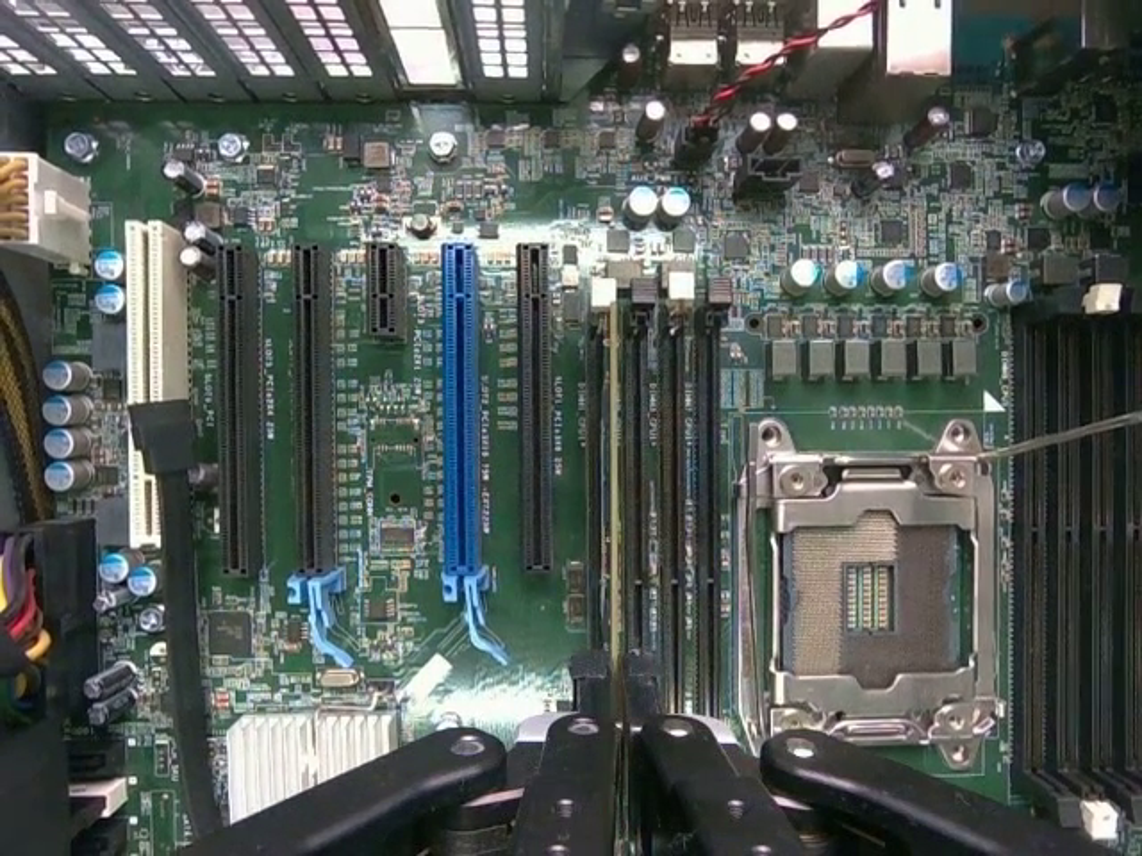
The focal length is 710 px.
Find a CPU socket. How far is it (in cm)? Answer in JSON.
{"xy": [882, 539], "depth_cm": 20.0}
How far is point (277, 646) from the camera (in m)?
0.20
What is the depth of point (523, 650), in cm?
20.0
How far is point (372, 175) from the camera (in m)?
0.20
